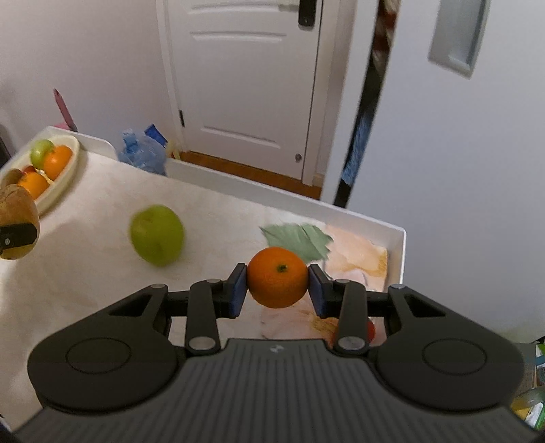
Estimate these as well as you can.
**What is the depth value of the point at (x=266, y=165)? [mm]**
About 1411 mm.

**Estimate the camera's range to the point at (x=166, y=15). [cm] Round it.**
About 89 cm.

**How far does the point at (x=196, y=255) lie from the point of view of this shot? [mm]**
About 233 mm.

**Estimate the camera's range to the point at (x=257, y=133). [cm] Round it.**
About 126 cm.

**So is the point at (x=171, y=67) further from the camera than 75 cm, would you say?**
Yep.

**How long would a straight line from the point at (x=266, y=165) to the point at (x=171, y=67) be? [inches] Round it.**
About 31 in.

